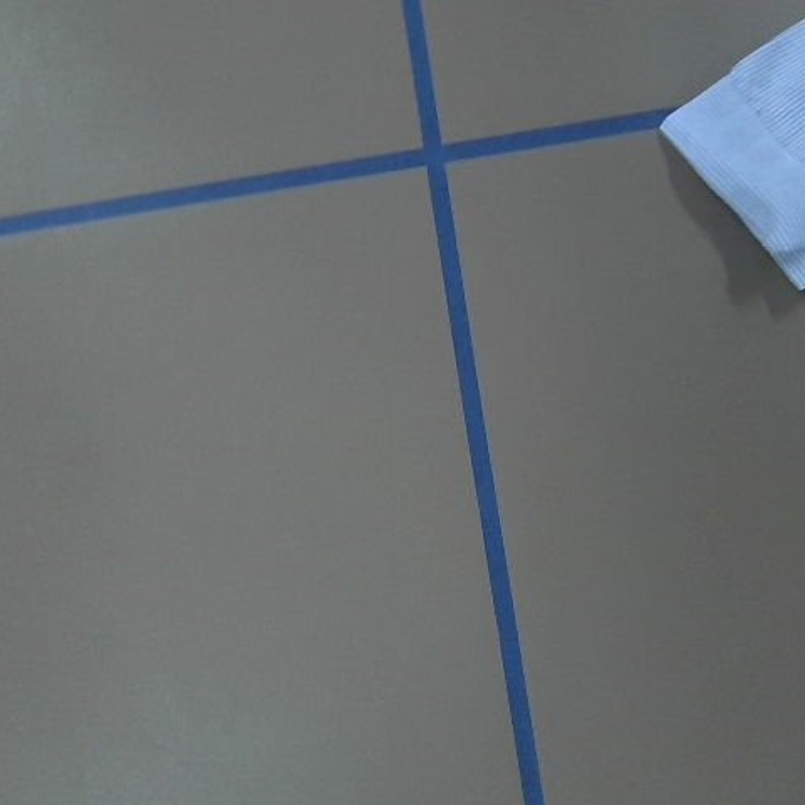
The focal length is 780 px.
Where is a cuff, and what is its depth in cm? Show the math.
Pixel: (784, 202)
Opposite edges: (735, 209), (794, 158)
Size in the image = sqrt((794 - 735)^2 + (209 - 158)^2) = 78 px
Actual size: about 4.0 cm
Depth = focal length * actual size / size in the image = 780 * 4.0 / 78 = 40.0 cm
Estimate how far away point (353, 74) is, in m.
0.418
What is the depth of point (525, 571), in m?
0.401
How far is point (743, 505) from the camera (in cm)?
39.9
